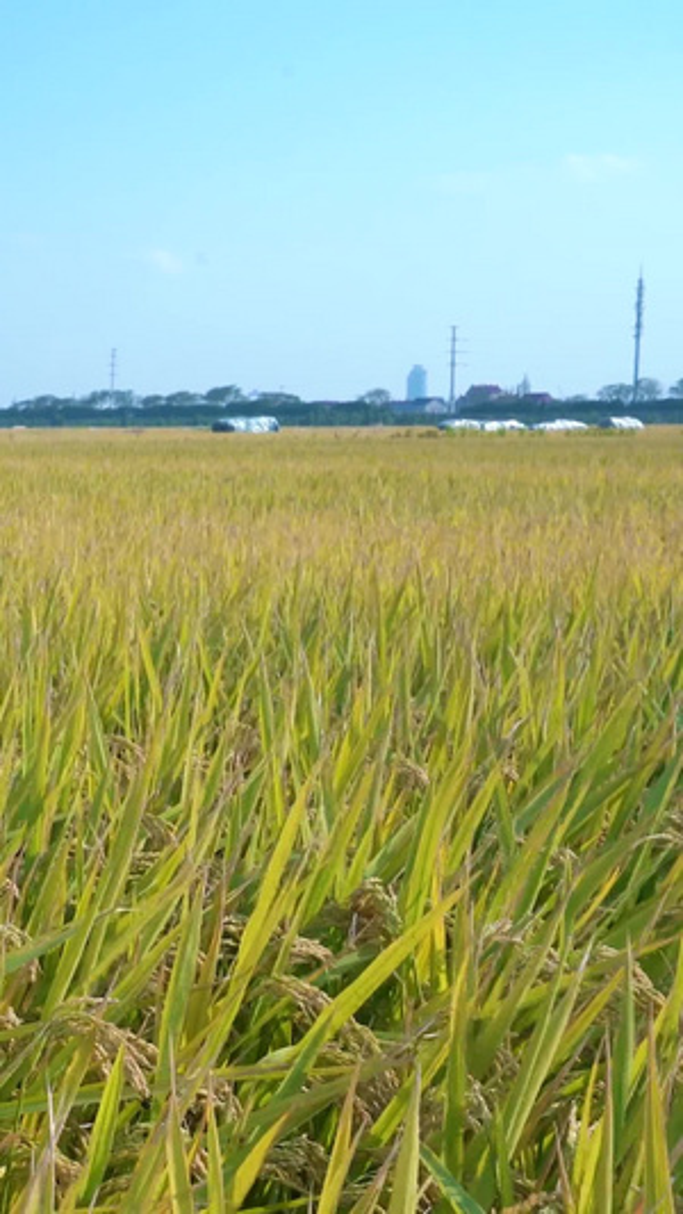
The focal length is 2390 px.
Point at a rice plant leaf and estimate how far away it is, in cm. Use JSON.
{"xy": [103, 1133], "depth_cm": 211.0}
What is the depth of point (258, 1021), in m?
2.567
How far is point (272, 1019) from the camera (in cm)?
263.5
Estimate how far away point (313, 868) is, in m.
2.776
